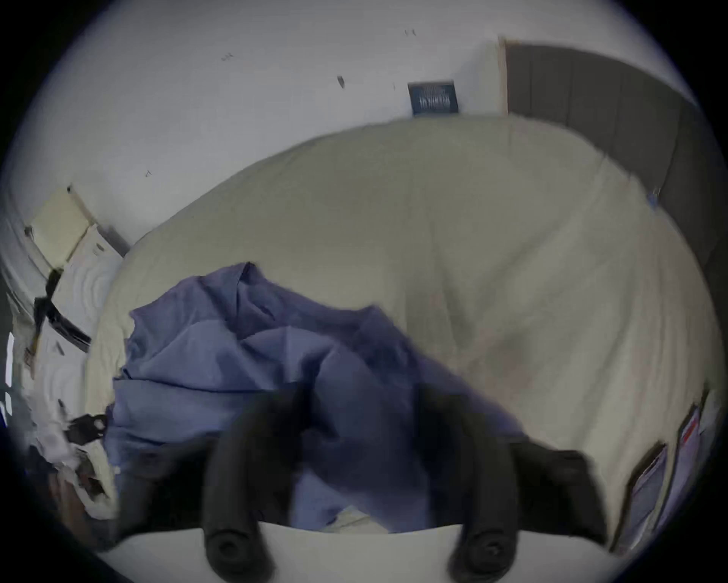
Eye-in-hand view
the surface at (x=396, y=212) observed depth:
22.6 centimeters
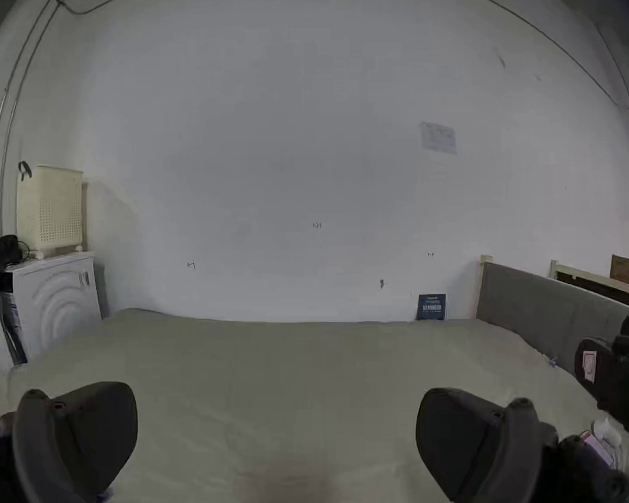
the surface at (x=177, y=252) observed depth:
116.6 centimeters
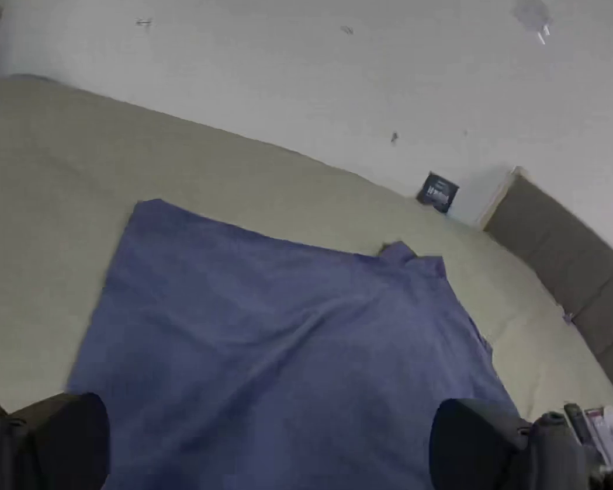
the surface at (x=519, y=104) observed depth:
115.0 centimeters
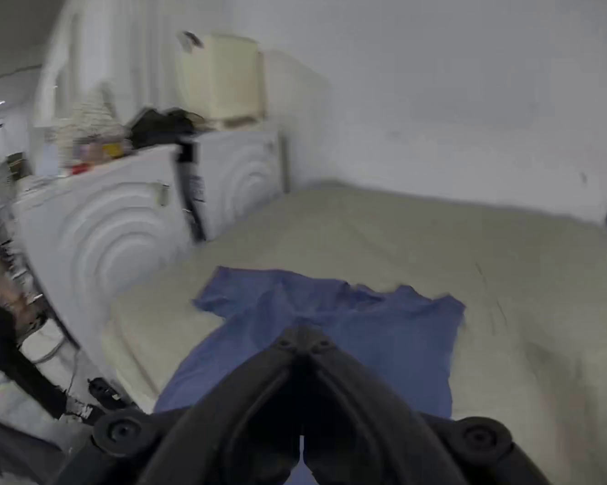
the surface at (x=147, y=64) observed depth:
123.5 centimeters
